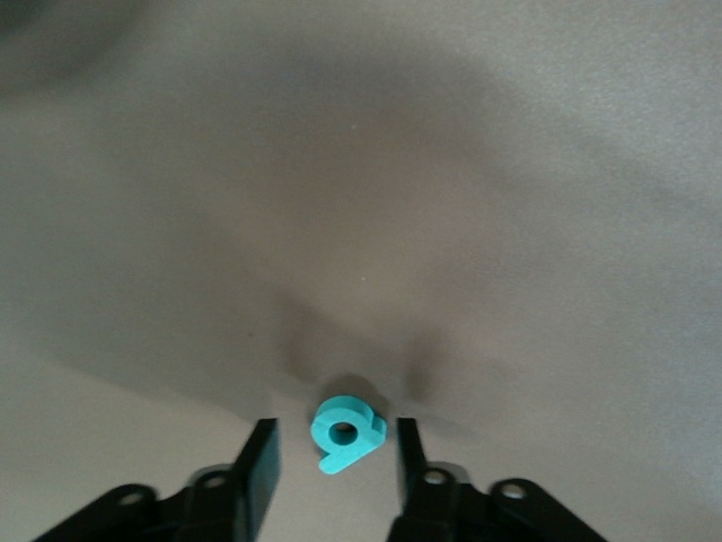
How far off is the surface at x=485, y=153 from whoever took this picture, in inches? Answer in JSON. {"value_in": 4.8}
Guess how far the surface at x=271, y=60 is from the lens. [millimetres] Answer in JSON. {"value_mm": 120}
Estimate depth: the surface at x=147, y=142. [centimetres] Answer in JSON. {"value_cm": 13.4}
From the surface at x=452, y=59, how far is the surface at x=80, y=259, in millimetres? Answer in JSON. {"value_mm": 140}
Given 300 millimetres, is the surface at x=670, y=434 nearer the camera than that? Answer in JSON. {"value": true}
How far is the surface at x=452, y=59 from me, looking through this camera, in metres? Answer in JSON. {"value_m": 0.115}
